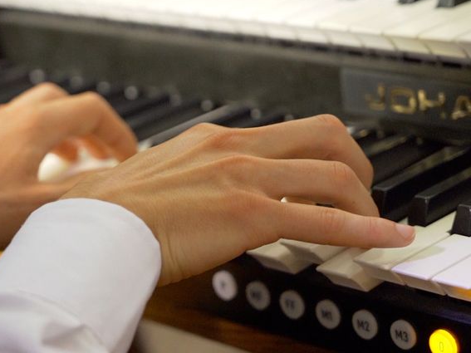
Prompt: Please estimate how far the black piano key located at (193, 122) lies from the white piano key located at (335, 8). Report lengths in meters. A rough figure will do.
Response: about 0.13 meters

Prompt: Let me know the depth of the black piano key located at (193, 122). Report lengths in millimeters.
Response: about 974 millimeters

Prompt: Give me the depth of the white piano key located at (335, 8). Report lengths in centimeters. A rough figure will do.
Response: about 90 centimeters

